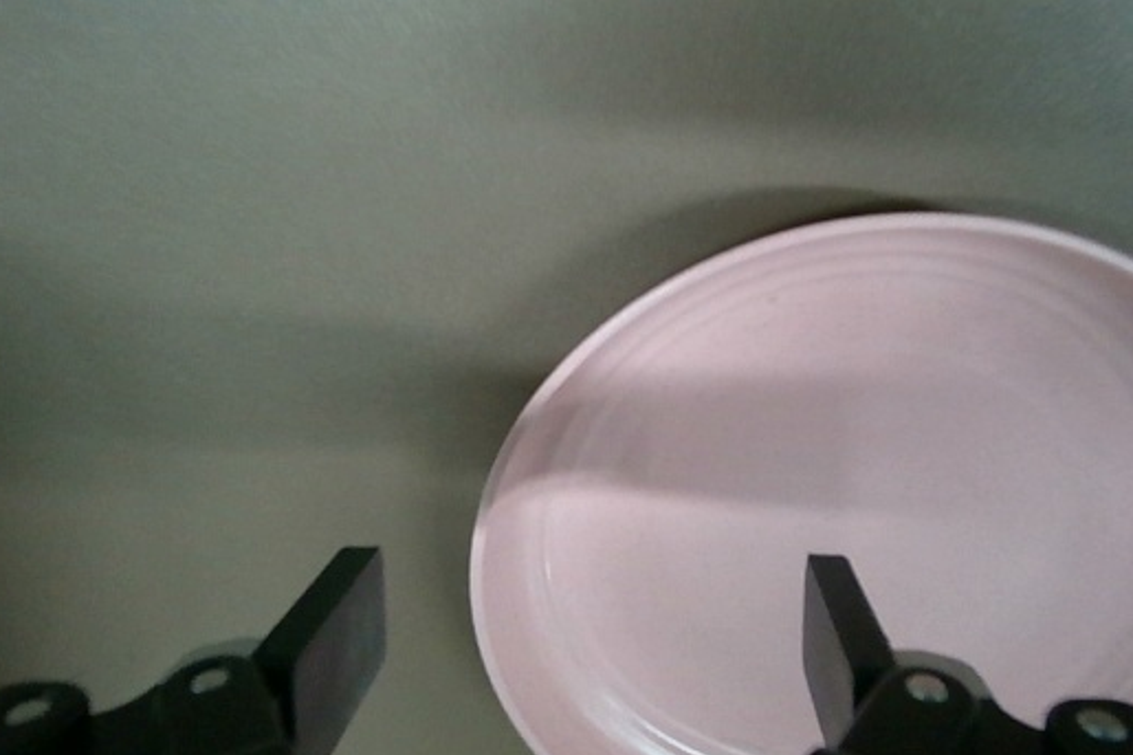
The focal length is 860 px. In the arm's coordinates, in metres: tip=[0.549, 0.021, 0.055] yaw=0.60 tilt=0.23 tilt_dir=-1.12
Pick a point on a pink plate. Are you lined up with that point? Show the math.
Pink plate: at (1059, 467)
Going straight down, the gripper lands at: (613, 465)
Offset right in the image ≈ 0.113 m
Offset up in the image ≈ -0.002 m
Image right, in the arm's axes = (cos(yaw), sin(yaw)) = (cos(0.60), sin(0.60)) = (0.825, 0.565)
Image up, in the arm's axes = (-sin(yaw), cos(yaw)) = (-0.565, 0.825)
Move = offset right * image right + offset up * image up = 0.113 * (0.825, 0.565) + (-0.002) * (-0.565, 0.825) = (0.094, 0.062) m
Goal = tip + move = (0.549, 0.021) + (0.094, 0.062) = (0.643, 0.083) m
Distance to move = sqrt(0.094^2 + 0.062^2) = 0.113 m
Lined up (within 0.02 m)? 0.113 >= 0.02, so no
